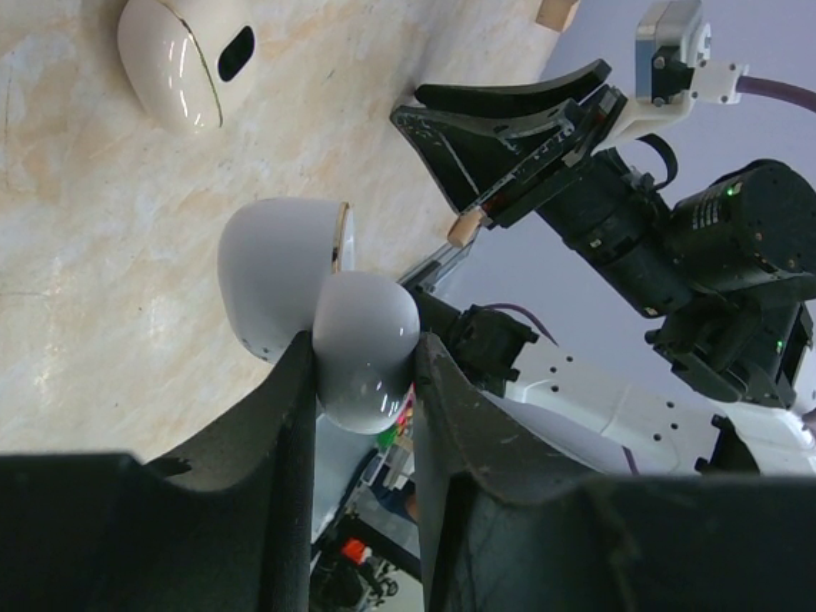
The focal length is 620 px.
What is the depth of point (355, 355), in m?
0.12
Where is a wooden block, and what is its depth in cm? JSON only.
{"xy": [558, 7], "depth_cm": 61.6}
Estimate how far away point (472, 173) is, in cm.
38.3
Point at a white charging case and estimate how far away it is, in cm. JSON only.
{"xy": [187, 40], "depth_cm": 17.1}
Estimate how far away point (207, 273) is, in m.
0.29
